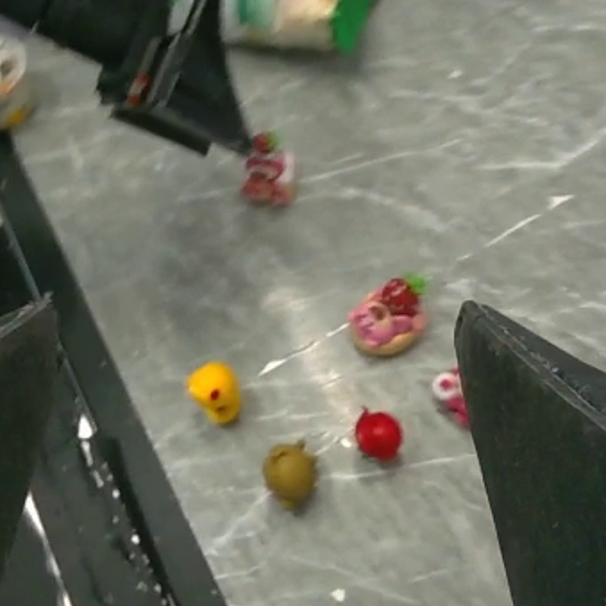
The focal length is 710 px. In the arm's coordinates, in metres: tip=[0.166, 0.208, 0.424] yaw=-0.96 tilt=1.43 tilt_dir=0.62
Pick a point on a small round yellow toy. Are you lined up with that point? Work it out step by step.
Small round yellow toy: pixel (215, 387)
Where the gripper would land if it went straight down: (341, 562)
Error right in the picture ≈ -0.087 m
Error up in the picture ≈ 0.116 m
Picture right, in the arm's axes = (cos(yaw), sin(yaw)) = (cos(-0.96), sin(-0.96)) = (0.574, -0.819)
Picture up, in the arm's axes = (-sin(yaw), cos(yaw)) = (0.819, 0.574)
Move = error right × picture right + error up × picture up = -0.087 × (0.574, -0.819) + 0.116 × (0.819, 0.574) = (0.045, 0.138) m
New position = tip + move = (0.166, 0.208) + (0.045, 0.138) = (0.211, 0.346) m
Length of the move = √(0.045² + 0.138²) = 0.145 m
Lined up (within 0.02 m)? 0.145 ≥ 0.02, so no
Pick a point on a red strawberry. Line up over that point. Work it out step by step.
Red strawberry: pixel (401, 294)
Where the gripper would land if it went straight down: (341, 562)
Error right in the picture ≈ 0.057 m
Error up in the picture ≈ 0.186 m
Picture right, in the arm's axes = (cos(yaw), sin(yaw)) = (cos(-0.96), sin(-0.96)) = (0.574, -0.819)
Picture up, in the arm's axes = (-sin(yaw), cos(yaw)) = (0.819, 0.574)
Move = error right × picture right + error up × picture up = 0.057 × (0.574, -0.819) + 0.186 × (0.819, 0.574) = (0.185, 0.060) m
New position = tip + move = (0.166, 0.208) + (0.185, 0.060) = (0.351, 0.268) m
Length of the move = √(0.185² + 0.060²) = 0.194 m
Already lined up (within 0.02 m)? 0.194 ≥ 0.02, so no
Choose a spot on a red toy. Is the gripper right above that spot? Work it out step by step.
Red toy: pixel (378, 431)
Where the gripper would land if it went straight down: (341, 562)
Error right in the picture ≈ 0.032 m
Error up in the picture ≈ 0.080 m
Picture right, in the arm's axes = (cos(yaw), sin(yaw)) = (cos(-0.96), sin(-0.96)) = (0.574, -0.819)
Picture up, in the arm's axes = (-sin(yaw), cos(yaw)) = (0.819, 0.574)
Move = error right × picture right + error up × picture up = 0.032 × (0.574, -0.819) + 0.080 × (0.819, 0.574) = (0.084, 0.020) m
New position = tip + move = (0.166, 0.208) + (0.084, 0.020) = (0.250, 0.228) m
Length of the move = √(0.084² + 0.020²) = 0.086 m
Lined up (within 0.02 m)? 0.086 ≥ 0.02, so no
